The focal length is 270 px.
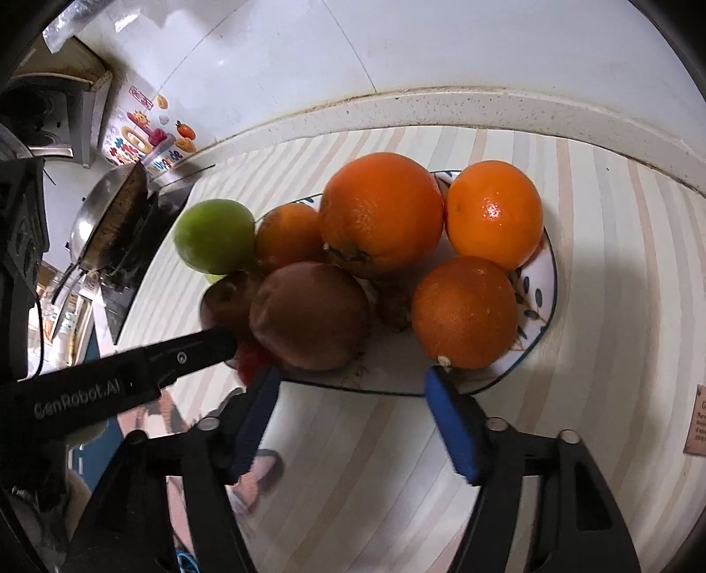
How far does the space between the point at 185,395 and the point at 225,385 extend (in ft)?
0.24

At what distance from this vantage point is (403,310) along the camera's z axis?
159 millimetres

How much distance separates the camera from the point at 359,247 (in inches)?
5.27

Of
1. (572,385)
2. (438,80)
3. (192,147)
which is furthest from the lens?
(192,147)

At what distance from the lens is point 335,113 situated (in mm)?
287

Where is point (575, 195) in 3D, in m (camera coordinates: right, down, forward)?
(0.179, -0.084, 0.151)

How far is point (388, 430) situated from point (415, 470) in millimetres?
31

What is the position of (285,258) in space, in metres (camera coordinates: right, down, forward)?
(-0.045, -0.028, 0.182)

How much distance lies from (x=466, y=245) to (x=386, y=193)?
49 mm

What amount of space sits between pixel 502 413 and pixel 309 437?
12.7 cm

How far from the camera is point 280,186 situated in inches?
12.62

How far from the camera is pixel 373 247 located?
0.13 meters

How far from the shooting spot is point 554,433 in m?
0.11

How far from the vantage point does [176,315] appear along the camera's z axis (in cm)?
31.8

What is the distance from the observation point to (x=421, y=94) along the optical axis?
0.715 ft

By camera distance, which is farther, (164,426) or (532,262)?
(164,426)

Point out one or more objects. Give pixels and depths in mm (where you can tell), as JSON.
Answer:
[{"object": "dark pan", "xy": [115, 216]}, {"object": "plate", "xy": [545, 300], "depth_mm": 118}, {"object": "red apple", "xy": [308, 315], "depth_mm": 133}]

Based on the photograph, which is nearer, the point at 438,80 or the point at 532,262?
the point at 532,262
